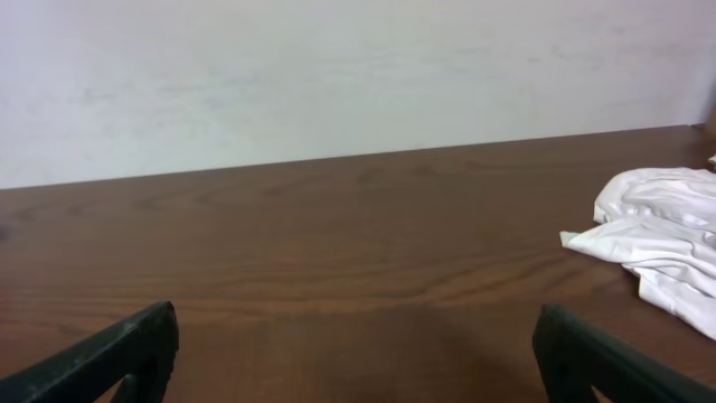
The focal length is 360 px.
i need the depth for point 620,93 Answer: 0.565m.
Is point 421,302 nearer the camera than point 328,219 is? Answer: Yes.
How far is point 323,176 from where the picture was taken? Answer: 0.564m.
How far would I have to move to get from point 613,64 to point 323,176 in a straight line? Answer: 0.470m.
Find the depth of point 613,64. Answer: 0.543m.
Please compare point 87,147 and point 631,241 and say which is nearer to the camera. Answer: Point 631,241.
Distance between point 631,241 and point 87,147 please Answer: 0.770m.
